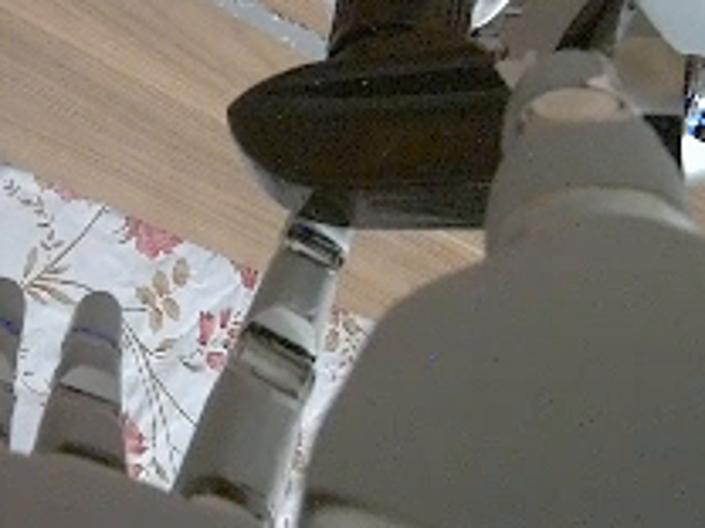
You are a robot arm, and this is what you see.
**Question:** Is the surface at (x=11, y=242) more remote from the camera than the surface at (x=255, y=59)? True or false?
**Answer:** True

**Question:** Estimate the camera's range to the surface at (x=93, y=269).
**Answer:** I'd say 0.610 m.

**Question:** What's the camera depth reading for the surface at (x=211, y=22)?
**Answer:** 0.439 m or so.

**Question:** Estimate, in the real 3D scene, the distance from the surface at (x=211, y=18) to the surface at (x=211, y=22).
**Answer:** Roughly 0.003 m in a straight line.

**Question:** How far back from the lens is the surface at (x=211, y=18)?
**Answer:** Approximately 0.437 m.

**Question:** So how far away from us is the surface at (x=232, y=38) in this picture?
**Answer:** 0.451 m, roughly.

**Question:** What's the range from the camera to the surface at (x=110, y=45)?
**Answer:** It's about 0.455 m away.

